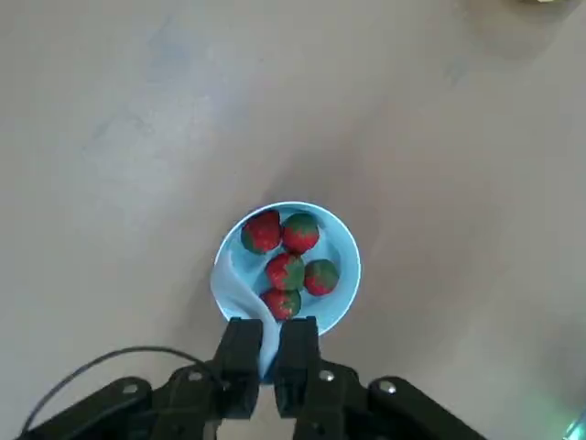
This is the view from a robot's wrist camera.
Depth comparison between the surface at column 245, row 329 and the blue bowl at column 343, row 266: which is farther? The blue bowl at column 343, row 266.
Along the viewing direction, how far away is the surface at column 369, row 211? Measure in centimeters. 34 centimeters.
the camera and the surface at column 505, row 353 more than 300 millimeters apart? Yes.
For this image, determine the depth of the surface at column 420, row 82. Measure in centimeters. 33 centimeters.
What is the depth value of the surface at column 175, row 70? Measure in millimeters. 282 millimeters.
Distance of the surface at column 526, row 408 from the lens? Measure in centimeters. 43 centimeters.
